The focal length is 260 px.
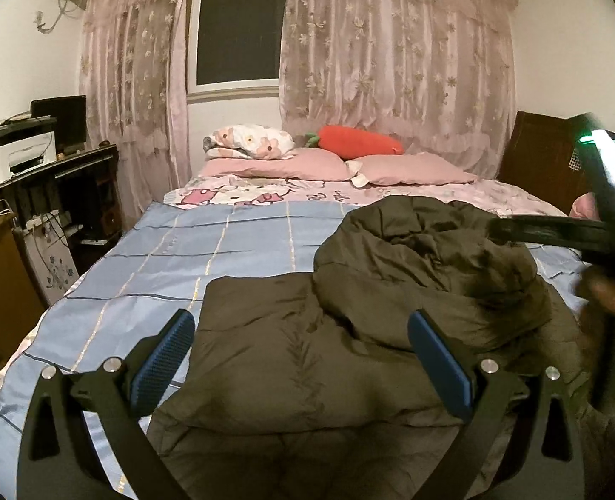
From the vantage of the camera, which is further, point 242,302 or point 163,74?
point 163,74

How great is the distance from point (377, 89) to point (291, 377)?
149.6 centimetres

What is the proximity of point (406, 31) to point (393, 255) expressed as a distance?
1.56m

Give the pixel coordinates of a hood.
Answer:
(343, 340)

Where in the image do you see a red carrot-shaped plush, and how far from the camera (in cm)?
(355, 140), 127.2 cm

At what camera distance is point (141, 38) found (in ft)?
2.86

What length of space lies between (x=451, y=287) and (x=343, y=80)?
4.446ft

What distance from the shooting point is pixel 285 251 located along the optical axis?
51.5 centimetres

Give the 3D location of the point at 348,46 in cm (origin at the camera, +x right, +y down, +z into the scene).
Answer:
(23.7, -110.3, 109.7)

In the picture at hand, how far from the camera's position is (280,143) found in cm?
105.2

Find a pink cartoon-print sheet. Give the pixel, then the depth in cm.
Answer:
[257,191], 88.4 cm

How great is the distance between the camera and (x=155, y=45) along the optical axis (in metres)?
0.92

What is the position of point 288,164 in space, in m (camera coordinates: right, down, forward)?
(-0.080, -0.361, 1.069)

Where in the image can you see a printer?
[32, 157]

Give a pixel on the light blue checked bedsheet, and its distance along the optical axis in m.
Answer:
(215,255), 0.493 m

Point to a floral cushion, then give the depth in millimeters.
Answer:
(249,140), 1030 millimeters

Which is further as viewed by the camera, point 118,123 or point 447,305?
point 118,123

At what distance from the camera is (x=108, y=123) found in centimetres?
117.0

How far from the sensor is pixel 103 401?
1.86 inches

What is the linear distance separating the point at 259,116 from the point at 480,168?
1.47m

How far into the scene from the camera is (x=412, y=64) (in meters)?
1.15

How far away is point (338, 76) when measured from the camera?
3.893ft

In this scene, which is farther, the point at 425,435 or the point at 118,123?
the point at 118,123
